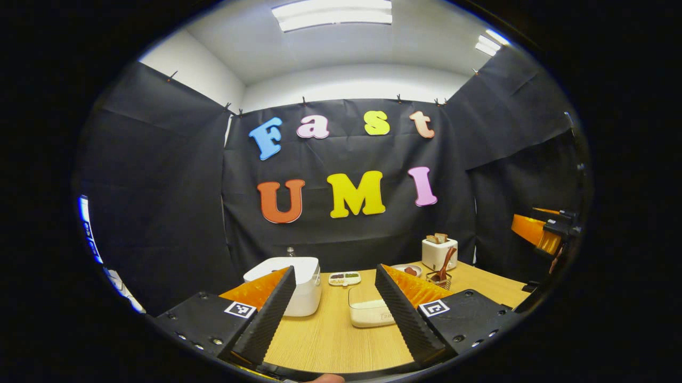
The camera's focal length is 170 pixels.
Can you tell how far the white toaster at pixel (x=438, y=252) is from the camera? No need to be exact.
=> 64 cm
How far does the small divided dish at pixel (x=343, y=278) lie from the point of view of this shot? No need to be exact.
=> 77 cm
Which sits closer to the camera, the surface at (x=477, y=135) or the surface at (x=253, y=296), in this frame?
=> the surface at (x=253, y=296)
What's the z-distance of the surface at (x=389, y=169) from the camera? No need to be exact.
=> 107 cm
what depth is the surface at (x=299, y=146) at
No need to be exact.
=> 109 cm
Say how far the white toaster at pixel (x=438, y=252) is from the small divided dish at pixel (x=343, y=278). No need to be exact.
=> 48 cm
